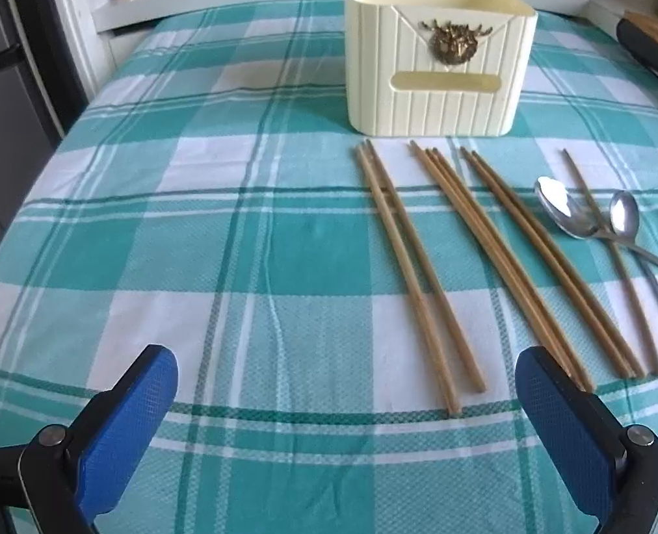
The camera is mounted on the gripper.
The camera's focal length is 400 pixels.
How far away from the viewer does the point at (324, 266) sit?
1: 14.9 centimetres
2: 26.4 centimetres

2

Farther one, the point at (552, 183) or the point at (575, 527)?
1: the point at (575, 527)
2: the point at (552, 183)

2

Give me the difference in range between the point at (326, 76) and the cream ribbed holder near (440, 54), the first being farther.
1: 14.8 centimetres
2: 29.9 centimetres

1

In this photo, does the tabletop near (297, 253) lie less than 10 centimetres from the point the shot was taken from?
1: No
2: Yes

1

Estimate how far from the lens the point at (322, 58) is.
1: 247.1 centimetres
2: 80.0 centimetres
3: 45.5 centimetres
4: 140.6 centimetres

3

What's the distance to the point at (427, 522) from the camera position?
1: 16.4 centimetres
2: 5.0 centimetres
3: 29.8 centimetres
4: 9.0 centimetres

1

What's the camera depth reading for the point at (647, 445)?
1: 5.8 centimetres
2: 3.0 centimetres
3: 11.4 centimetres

1

